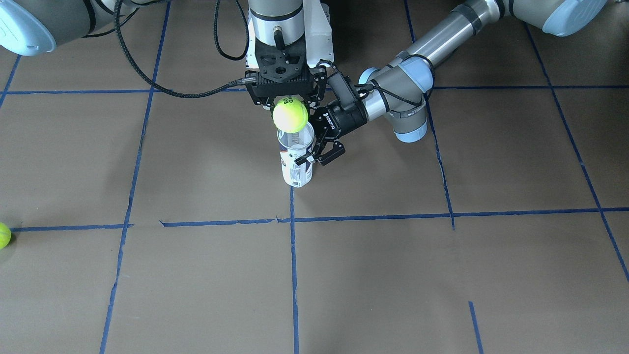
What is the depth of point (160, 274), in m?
0.77
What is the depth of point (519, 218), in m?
0.87
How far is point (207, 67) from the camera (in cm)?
101.3
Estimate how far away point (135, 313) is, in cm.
73.3
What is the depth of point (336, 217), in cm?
84.2
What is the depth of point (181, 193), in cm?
84.6
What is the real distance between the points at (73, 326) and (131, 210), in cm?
26.9
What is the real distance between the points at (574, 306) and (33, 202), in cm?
130.0
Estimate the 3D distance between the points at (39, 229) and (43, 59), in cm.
53.8
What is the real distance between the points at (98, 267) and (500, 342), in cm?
91.3
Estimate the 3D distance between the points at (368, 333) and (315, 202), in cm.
32.2
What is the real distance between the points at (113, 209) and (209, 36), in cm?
60.1
